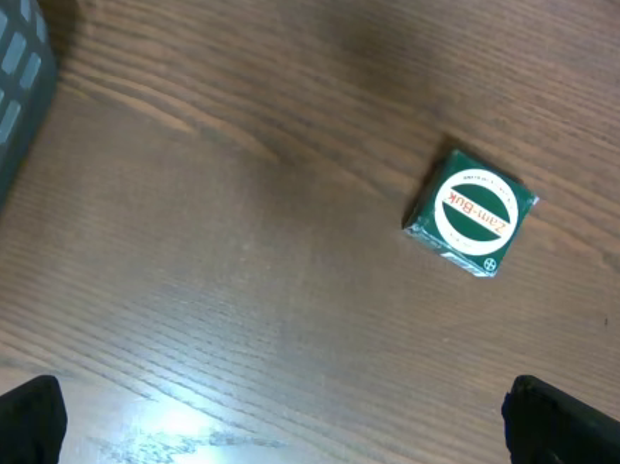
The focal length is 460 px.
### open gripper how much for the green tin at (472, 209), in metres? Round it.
0.06

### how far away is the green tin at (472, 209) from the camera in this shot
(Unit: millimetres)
296

